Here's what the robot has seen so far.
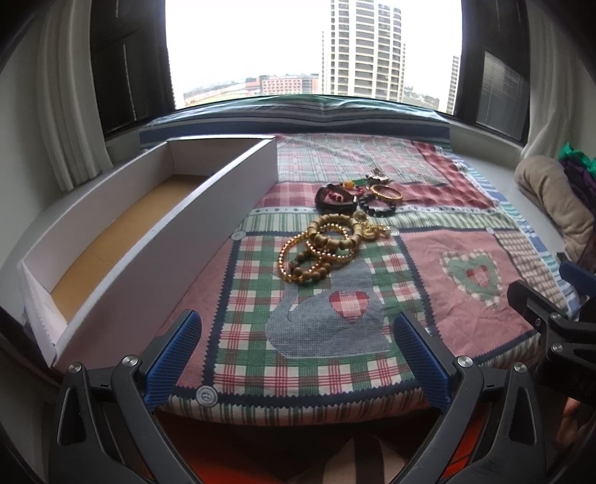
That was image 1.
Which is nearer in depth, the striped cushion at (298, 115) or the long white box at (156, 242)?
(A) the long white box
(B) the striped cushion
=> (A) the long white box
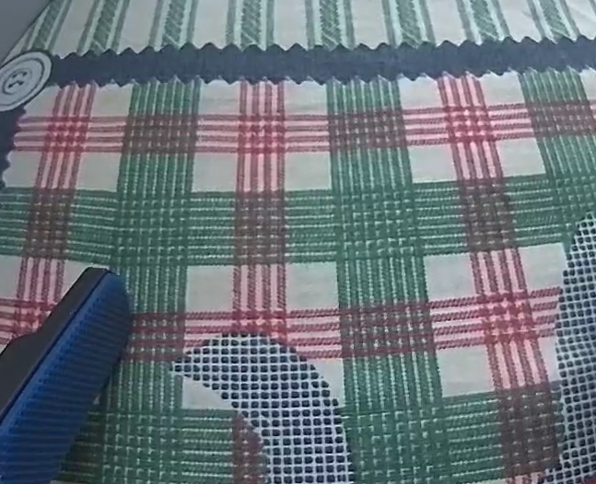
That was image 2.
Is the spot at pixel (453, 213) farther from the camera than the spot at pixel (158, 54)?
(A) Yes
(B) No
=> (B) No
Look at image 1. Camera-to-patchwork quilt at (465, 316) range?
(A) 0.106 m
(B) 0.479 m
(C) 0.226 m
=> (C) 0.226 m
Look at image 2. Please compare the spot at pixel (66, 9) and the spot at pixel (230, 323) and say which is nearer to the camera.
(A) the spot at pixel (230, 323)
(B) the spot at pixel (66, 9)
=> (A) the spot at pixel (230, 323)
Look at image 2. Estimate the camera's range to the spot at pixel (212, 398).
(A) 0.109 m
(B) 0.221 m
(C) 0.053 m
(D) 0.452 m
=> (A) 0.109 m
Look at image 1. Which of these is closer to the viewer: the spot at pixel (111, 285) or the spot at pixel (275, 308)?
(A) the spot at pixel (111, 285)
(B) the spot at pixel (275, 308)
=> (A) the spot at pixel (111, 285)
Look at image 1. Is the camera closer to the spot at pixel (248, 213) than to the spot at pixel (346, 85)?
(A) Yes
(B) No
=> (A) Yes
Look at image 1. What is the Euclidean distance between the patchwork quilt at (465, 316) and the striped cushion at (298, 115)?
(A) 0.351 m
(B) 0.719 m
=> (B) 0.719 m
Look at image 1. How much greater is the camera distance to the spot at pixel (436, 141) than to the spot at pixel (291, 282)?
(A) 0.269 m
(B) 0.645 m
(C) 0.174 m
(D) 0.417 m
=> (D) 0.417 m
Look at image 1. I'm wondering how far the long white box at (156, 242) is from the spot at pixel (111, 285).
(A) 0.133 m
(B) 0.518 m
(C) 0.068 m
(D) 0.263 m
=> (C) 0.068 m
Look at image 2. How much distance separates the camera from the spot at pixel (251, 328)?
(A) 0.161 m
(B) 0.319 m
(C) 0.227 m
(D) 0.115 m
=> (D) 0.115 m
